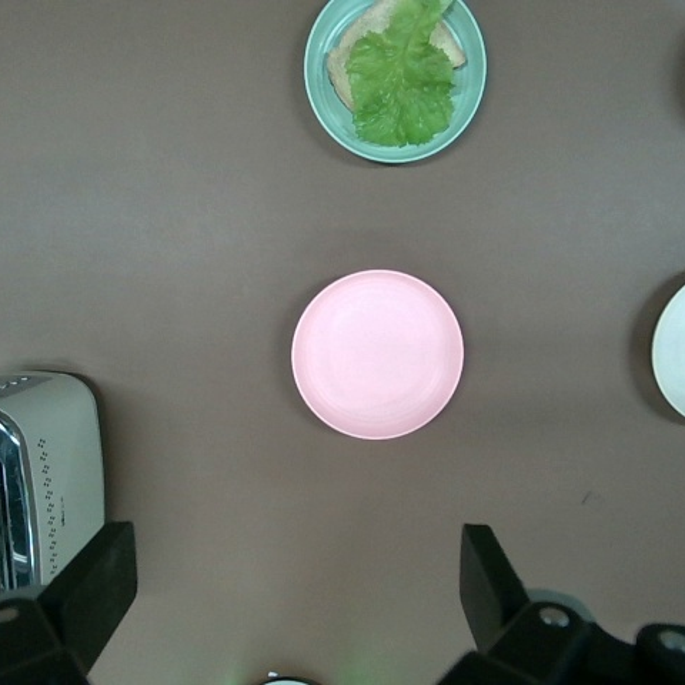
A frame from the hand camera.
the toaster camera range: 50.3 centimetres.
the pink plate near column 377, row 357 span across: 20.1 centimetres.
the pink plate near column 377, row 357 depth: 66.3 centimetres.
